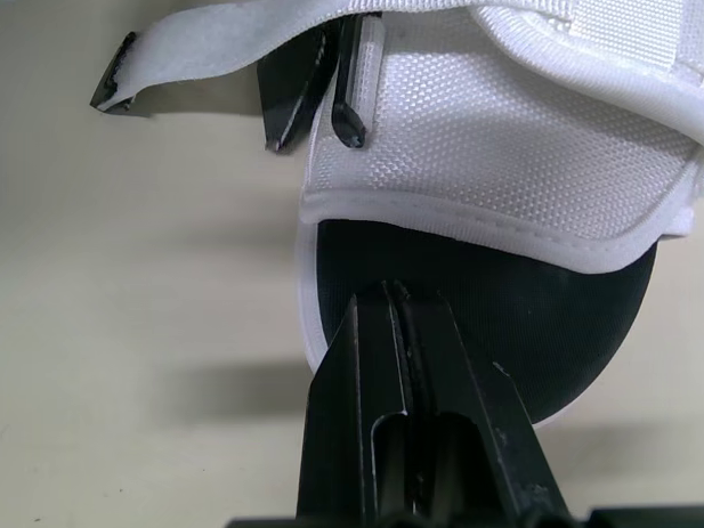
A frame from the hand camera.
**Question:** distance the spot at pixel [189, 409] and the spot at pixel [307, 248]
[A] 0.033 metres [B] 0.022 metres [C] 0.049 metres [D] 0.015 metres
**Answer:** [C]

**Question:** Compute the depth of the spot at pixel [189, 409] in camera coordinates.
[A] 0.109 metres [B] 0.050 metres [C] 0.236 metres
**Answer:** [A]

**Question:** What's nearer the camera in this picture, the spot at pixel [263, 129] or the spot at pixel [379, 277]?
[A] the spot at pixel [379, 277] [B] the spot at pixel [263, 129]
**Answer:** [A]

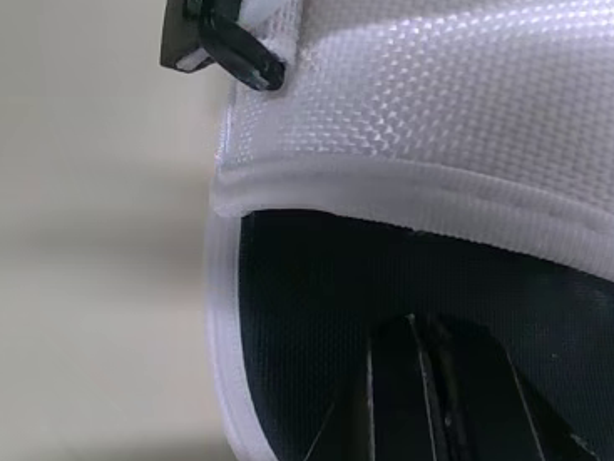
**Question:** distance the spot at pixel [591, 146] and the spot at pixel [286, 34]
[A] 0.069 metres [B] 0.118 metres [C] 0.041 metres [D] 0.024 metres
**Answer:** [C]

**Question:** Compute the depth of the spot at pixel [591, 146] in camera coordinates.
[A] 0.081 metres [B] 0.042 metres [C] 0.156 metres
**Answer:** [A]

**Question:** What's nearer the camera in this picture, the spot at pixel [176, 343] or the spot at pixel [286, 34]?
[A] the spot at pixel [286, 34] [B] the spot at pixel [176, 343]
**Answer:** [A]

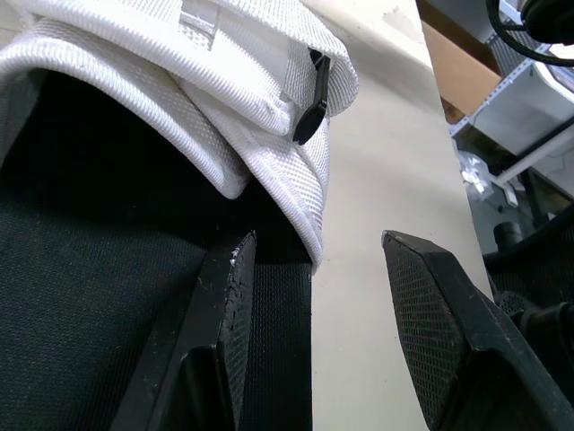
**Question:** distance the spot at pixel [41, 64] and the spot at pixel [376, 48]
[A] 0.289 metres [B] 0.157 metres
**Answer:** [A]

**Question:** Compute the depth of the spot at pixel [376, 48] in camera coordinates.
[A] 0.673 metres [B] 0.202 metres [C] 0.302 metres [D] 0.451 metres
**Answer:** [C]

